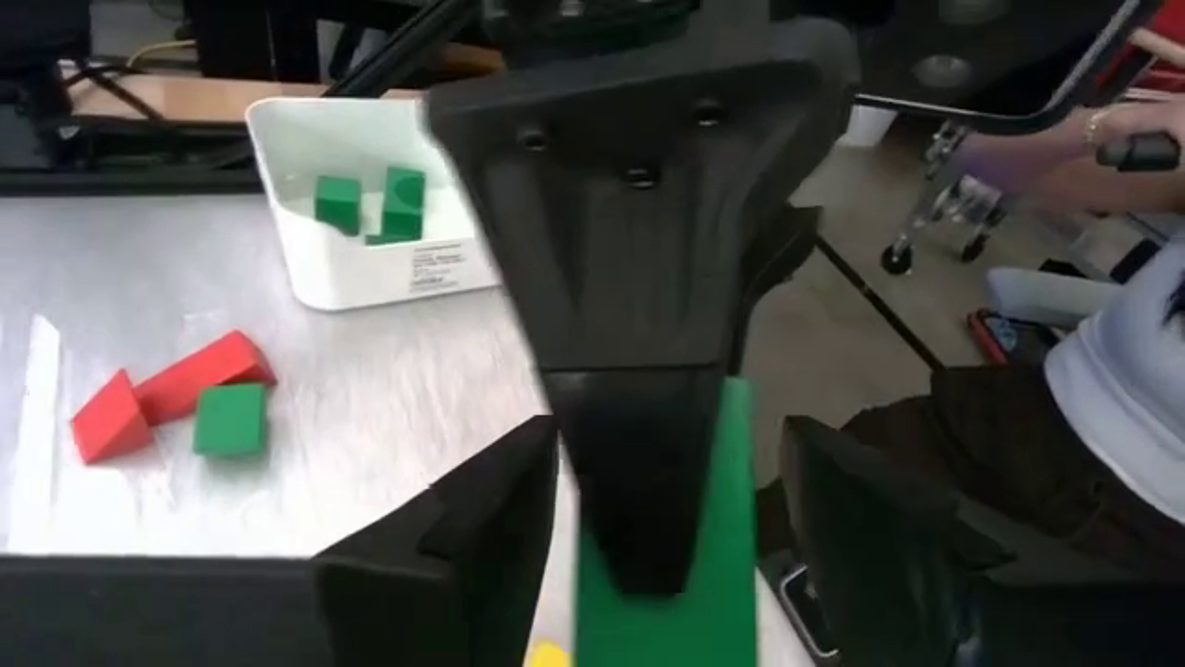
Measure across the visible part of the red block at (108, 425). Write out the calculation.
Physical size ≈ 3.4 cm
Endpoints: (96, 395), (120, 455)
Apparent size = √((120 - 96)² + (455 - 395)²) = 65 px
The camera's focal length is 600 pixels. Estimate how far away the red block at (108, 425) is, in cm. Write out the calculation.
Depth = focal length · physical size / apparent size = 600 · 3.4 / 65 = 31.4 cm
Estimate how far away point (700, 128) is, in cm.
8.5
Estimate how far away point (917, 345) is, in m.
2.003
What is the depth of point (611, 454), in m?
0.093
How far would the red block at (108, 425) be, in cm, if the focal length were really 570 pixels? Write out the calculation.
Depth = focal length · physical size / apparent size = 570 · 3.4 / 65 = 29.8 cm
